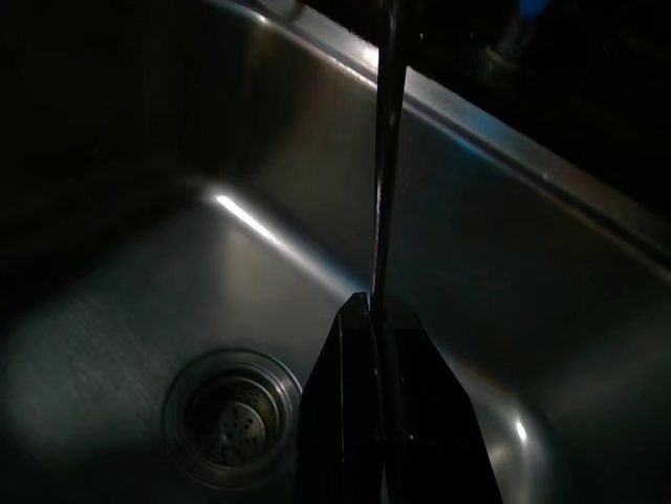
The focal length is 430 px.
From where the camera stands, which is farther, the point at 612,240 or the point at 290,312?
the point at 290,312

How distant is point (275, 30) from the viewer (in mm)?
331

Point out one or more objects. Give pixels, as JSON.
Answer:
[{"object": "slim metal utensil", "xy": [385, 158]}]

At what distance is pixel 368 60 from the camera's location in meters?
0.311

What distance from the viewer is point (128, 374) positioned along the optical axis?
0.323 metres

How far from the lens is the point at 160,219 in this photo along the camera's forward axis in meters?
0.404

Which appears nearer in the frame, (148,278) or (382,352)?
(382,352)

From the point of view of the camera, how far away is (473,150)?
0.287m

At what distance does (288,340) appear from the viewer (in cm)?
36.5

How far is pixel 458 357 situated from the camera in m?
0.368

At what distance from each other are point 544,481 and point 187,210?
386mm

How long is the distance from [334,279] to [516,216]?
6.86 inches

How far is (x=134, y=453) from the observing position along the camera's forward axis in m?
0.295

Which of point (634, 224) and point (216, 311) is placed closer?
point (634, 224)

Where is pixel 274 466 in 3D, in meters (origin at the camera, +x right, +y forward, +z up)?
(-0.045, 0.312, -0.165)

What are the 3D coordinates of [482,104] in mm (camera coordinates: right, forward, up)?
(106, 297, 100)

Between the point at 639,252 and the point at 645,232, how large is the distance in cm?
1.4

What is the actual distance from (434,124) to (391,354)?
0.247m
